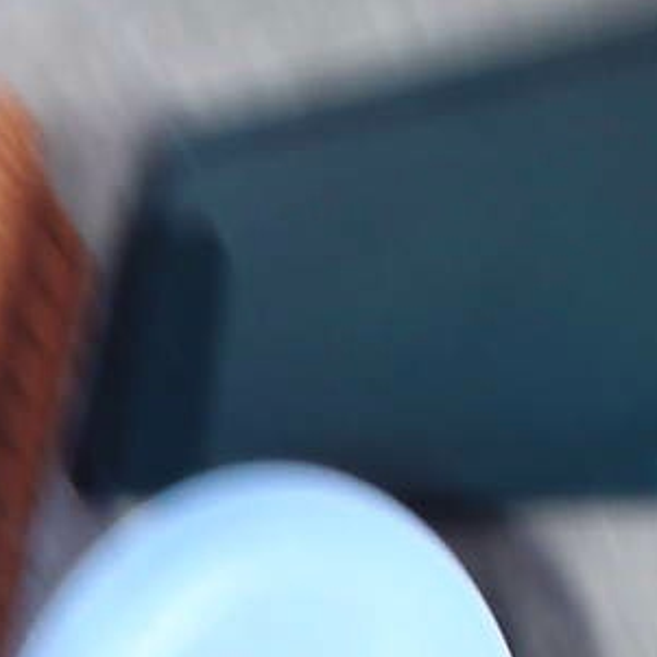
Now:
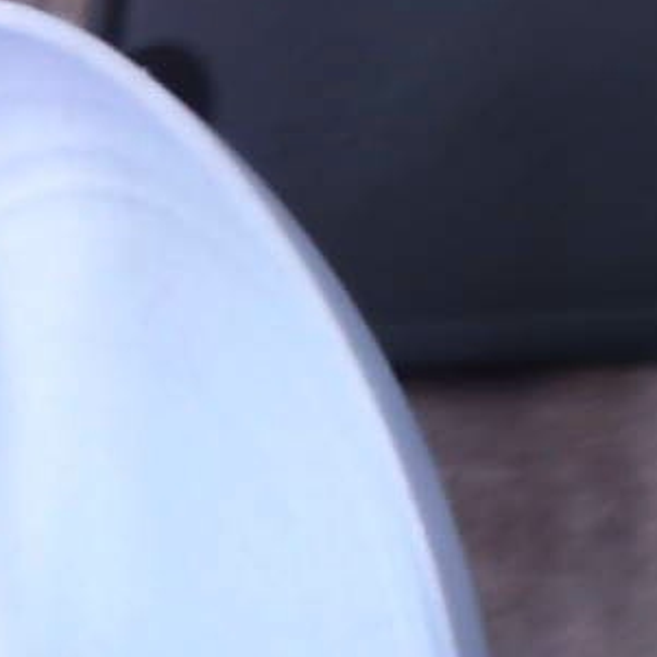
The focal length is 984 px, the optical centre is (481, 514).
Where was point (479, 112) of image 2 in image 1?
[470, 294]
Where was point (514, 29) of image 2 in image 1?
[502, 232]
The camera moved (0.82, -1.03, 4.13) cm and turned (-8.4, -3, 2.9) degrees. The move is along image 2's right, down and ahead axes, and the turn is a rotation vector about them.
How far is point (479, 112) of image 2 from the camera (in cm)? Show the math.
Match in image 1: (470, 294)
Lens distortion: small
Corrected for the turn = (470, 294) rotated by (8.4, 3, -2.9) degrees = (507, 136)
Disparity in x = 507 - 479 = 28 px
Pixels from centre = 507 - 481 = 26 px
Depth = (focal length · move right - pixels from centre · move ahead) / disparity = (984 · 0.82 - 26 · 4.13) / 28 = (806.88 - 107.38) / 28 = 699.5 / 28 = 25.0 cm
